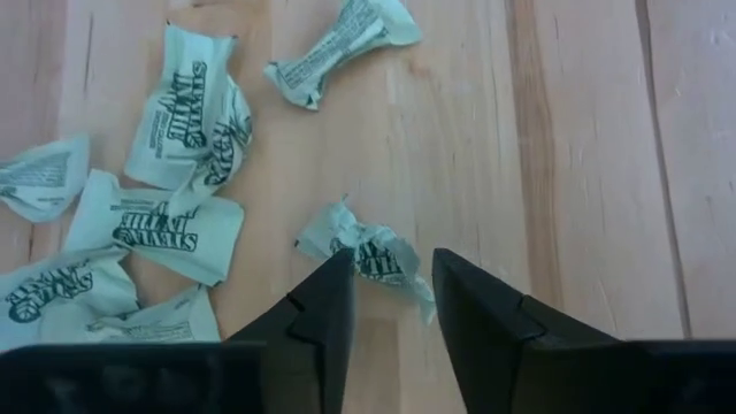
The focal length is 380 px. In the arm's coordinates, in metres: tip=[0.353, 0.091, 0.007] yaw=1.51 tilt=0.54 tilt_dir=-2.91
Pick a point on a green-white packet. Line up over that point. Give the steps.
Green-white packet: at (386, 259)
Where the gripper would land: (403, 267)
Error right in the picture ≈ -0.005 m
Error up in the picture ≈ 0.003 m
Picture right, in the arm's axes = (cos(yaw), sin(yaw)) = (cos(1.51), sin(1.51)) = (0.061, 0.998)
Picture up, in the arm's axes = (-sin(yaw), cos(yaw)) = (-0.998, 0.061)
Move = error right × picture right + error up × picture up = -0.005 × (0.061, 0.998) + 0.003 × (-0.998, 0.061) = (-0.003, -0.005) m
Goal = tip + move = (0.353, 0.091) + (-0.003, -0.005) = (0.350, 0.086) m
Distance to move = √((-0.003)² + (-0.005)²) = 0.006 m
Lined up already (within 0.02 m)? 0.006 < 0.02, so yes
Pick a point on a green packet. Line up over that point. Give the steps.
Green packet: at (188, 242)
Where the gripper would land: (403, 267)
Error right in the picture ≈ -0.076 m
Error up in the picture ≈ 0.008 m
Picture right, in the arm's axes = (cos(yaw), sin(yaw)) = (cos(1.51), sin(1.51)) = (0.061, 0.998)
Picture up, in the arm's axes = (-sin(yaw), cos(yaw)) = (-0.998, 0.061)
Move = error right × picture right + error up × picture up = -0.076 × (0.061, 0.998) + 0.008 × (-0.998, 0.061) = (-0.013, -0.075) m
Goal = tip + move = (0.353, 0.091) + (-0.013, -0.075) = (0.340, 0.016) m
Distance to move = √((-0.013)² + (-0.075)²) = 0.076 m
Lined up already (within 0.02 m)? 0.076 ≥ 0.02, so no
